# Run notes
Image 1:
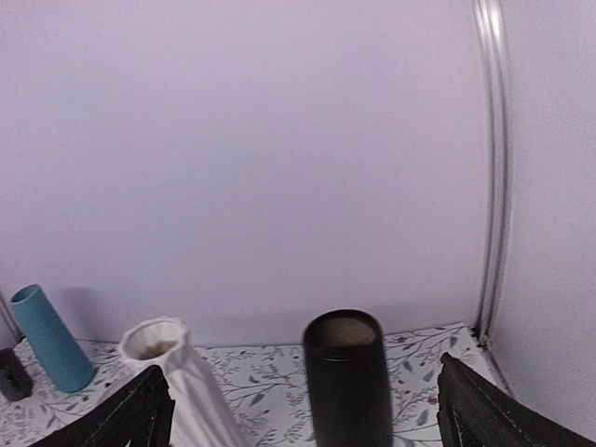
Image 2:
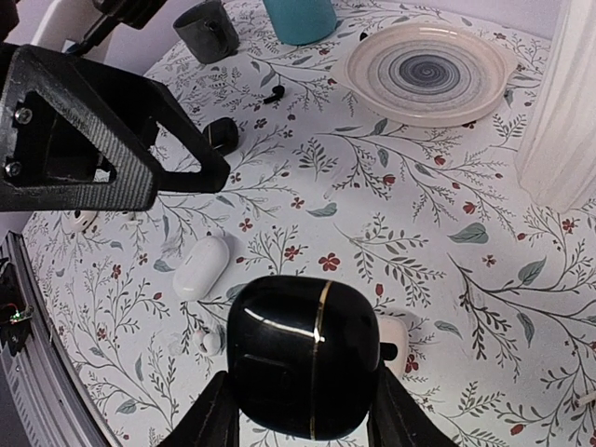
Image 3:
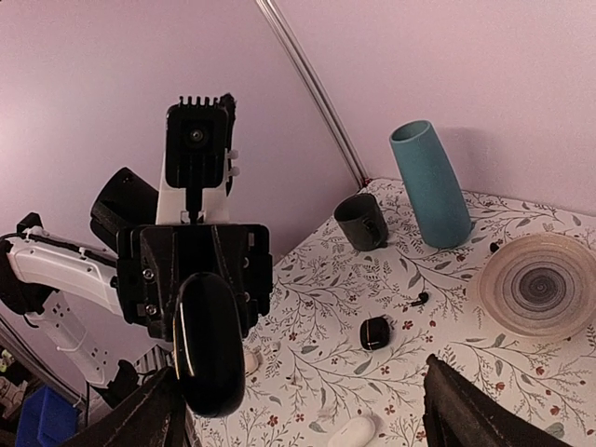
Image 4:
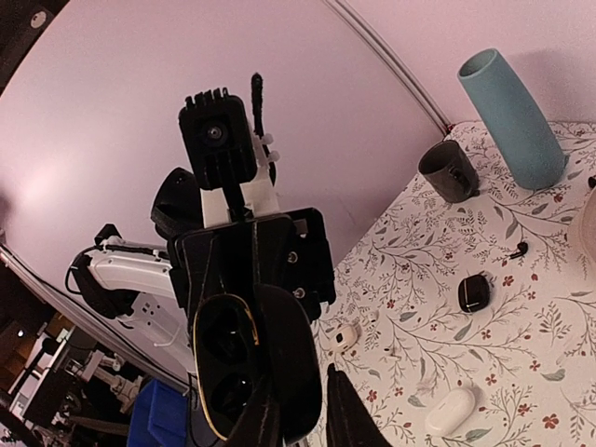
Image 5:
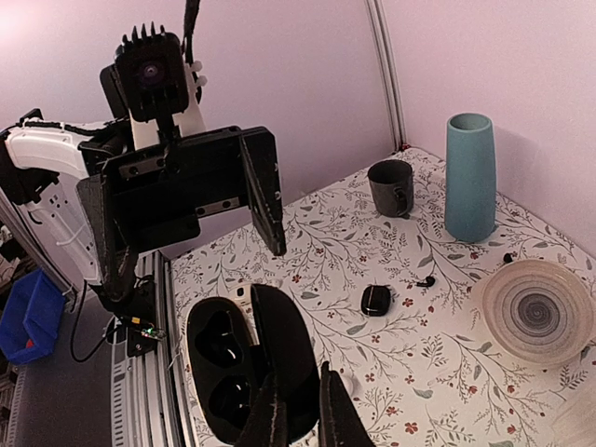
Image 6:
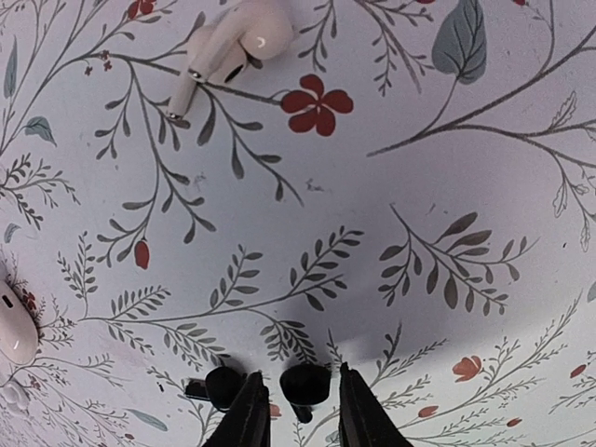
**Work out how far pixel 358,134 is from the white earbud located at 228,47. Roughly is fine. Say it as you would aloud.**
Forty-two millimetres

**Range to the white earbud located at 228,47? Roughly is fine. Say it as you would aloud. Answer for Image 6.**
Seventy-one millimetres

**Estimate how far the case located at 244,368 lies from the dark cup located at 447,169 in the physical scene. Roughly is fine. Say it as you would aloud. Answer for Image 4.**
Four hundred ninety-six millimetres

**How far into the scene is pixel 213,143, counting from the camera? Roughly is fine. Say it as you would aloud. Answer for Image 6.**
Ninety-three millimetres

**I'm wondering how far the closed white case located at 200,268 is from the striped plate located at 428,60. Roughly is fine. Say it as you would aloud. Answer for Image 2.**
Three hundred forty-two millimetres

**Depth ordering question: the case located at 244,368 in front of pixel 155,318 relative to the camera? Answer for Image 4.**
Yes

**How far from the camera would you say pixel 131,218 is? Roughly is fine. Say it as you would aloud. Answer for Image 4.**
Six hundred sixty-six millimetres

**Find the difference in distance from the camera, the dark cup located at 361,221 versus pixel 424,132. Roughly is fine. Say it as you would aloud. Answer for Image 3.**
One hundred fifty-seven millimetres

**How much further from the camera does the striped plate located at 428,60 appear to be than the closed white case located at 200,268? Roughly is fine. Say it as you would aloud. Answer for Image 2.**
Fifty-four millimetres

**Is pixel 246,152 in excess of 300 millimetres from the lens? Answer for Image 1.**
Yes

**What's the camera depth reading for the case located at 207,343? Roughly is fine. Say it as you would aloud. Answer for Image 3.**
Ninety-six millimetres

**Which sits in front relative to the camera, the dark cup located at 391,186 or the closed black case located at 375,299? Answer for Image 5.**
The closed black case

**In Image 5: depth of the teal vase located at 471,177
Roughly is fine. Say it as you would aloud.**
Four hundred thirty-four millimetres

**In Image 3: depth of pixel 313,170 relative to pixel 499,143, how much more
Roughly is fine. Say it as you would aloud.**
Three hundred seventy-six millimetres

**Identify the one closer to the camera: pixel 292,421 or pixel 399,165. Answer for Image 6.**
Pixel 399,165

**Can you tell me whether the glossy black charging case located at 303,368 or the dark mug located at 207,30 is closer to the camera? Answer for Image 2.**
The glossy black charging case

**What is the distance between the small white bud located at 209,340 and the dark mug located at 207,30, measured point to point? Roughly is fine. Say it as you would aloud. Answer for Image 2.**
Four hundred thirty-eight millimetres

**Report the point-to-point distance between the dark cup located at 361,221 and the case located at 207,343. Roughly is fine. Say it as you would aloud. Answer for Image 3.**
Five hundred eight millimetres

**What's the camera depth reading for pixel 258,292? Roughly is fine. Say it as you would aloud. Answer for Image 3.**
Two hundred eight millimetres

